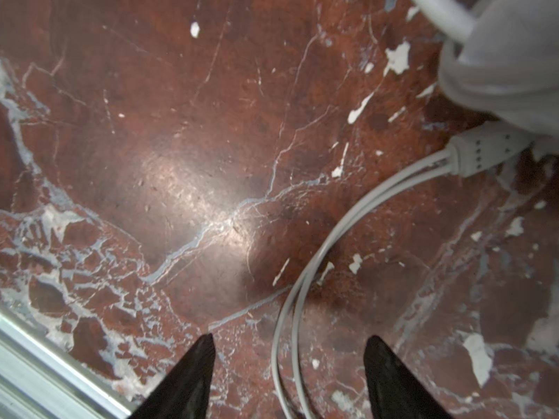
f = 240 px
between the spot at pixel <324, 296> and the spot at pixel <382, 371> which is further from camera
The spot at pixel <324, 296> is further away.
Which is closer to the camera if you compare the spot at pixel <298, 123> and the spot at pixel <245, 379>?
I'd say the spot at pixel <298, 123>.
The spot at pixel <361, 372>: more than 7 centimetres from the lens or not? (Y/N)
Y
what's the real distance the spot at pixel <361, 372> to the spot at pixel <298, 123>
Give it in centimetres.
It's about 11.9 centimetres.
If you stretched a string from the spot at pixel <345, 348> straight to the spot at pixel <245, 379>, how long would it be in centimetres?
Around 5.7 centimetres, point to point.
